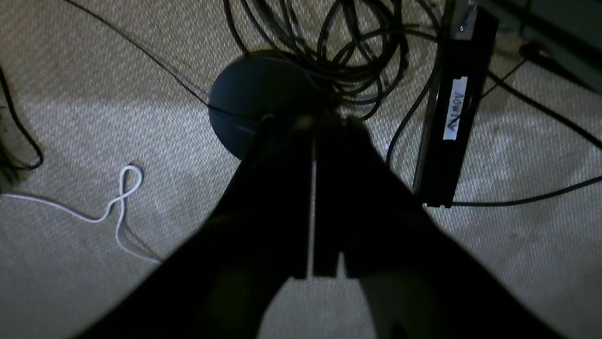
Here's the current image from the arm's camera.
<question>What distance is the spot at (x=217, y=80) from the camera at? (in cm) A rough figure will do. Tell me briefly.</question>
<answer>Roughly 33 cm from the viewpoint.</answer>
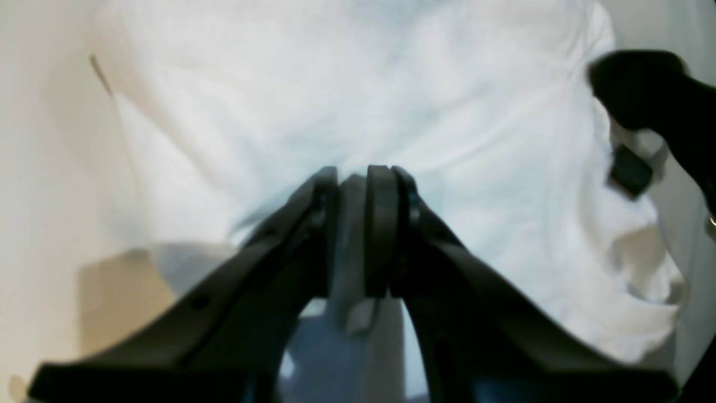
<question>What distance is the spot at (x=59, y=232) from the camera at? (in cm) A rough figure will do. Tell me briefly.</question>
<answer>Roughly 9 cm from the viewpoint.</answer>
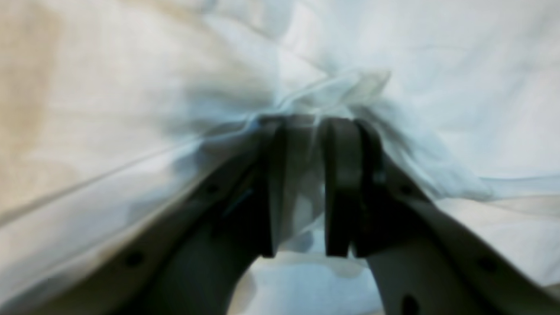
<question>What distance is the spot at (x=156, y=198) from the camera at? (in cm) A rough figure will do. Tell me briefly.</question>
<answer>Roughly 11 cm from the viewpoint.</answer>
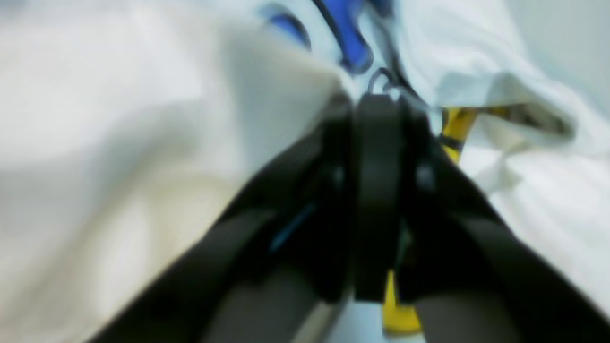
<question>What distance is the spot at (x=219, y=262) from the camera at? (in cm) A rough figure will do. Tell me briefly.</question>
<answer>Roughly 7 cm from the viewpoint.</answer>
